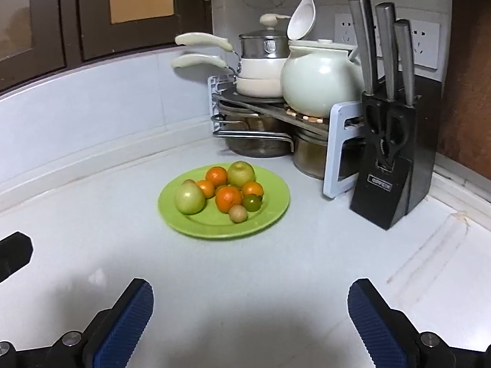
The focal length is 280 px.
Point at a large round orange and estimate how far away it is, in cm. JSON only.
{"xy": [227, 198], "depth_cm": 42.7}
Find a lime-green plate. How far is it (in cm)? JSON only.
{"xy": [212, 225], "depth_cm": 41.4}
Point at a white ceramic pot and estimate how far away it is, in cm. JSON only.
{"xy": [320, 72], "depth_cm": 38.9}
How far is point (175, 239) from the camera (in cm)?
40.2
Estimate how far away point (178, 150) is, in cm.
67.4
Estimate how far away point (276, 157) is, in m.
0.623
